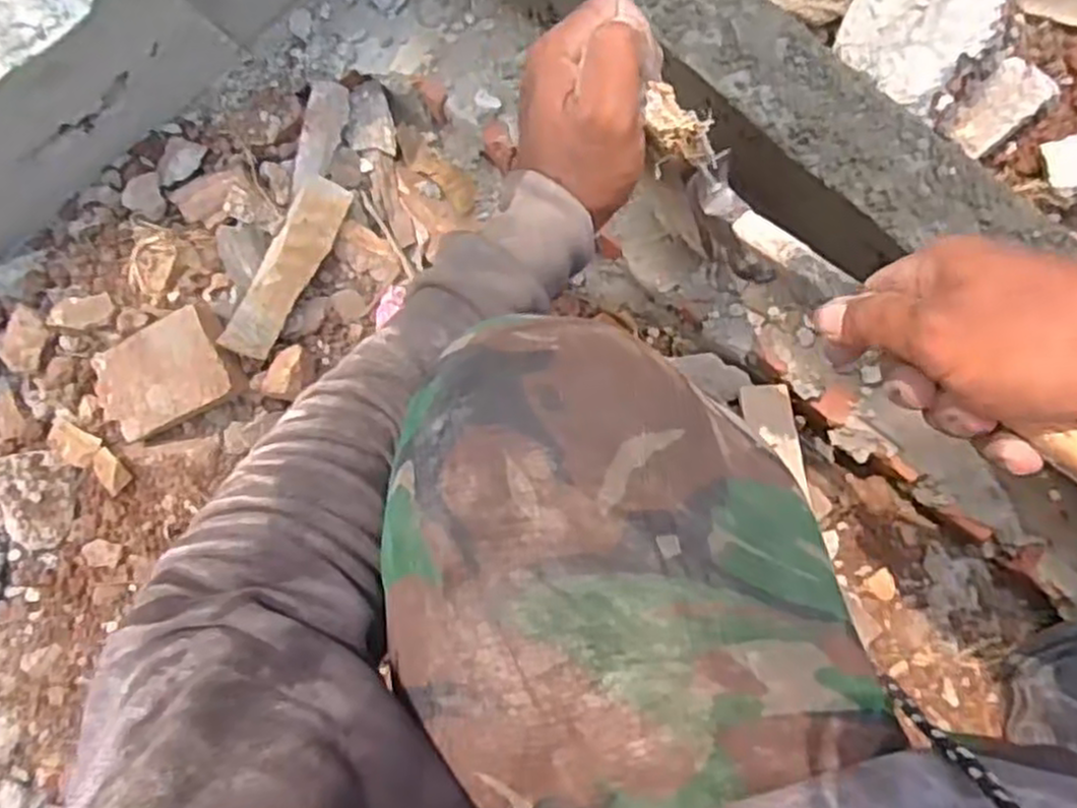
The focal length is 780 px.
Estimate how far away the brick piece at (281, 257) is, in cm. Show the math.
Edge pixels: (333, 181), (239, 356)
Physical span ≈ 19.0 cm
Apparent span = √((333 − 239)² + (356 − 181)²) = 199 px
Depth = focal length × physical span / apparent span = 780 × 19.0 / 199 = 74.5 cm
